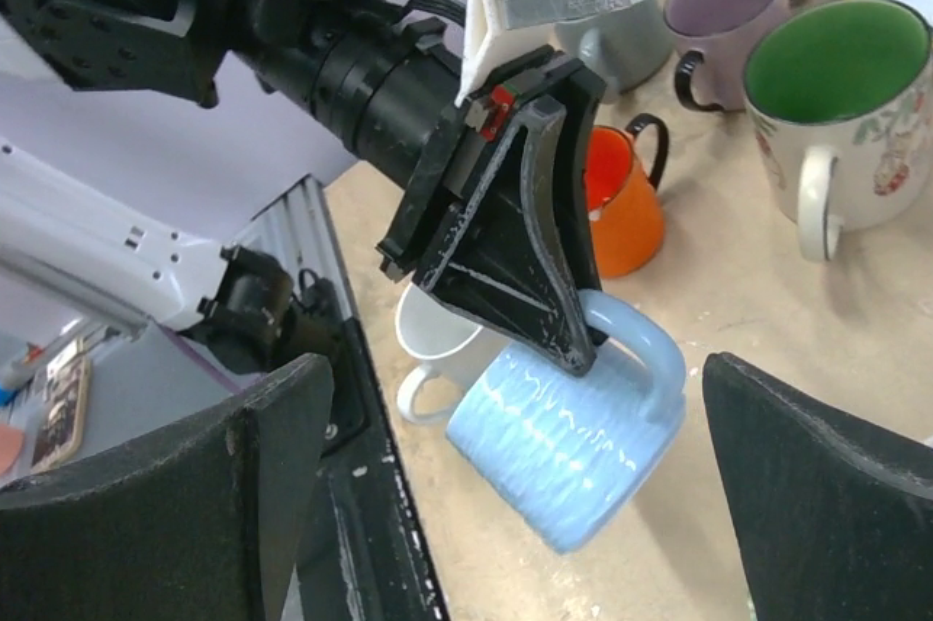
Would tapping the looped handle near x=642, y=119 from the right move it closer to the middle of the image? yes
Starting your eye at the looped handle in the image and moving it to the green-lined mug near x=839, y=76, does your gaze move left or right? right
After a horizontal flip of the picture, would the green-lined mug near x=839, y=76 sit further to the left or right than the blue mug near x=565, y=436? left
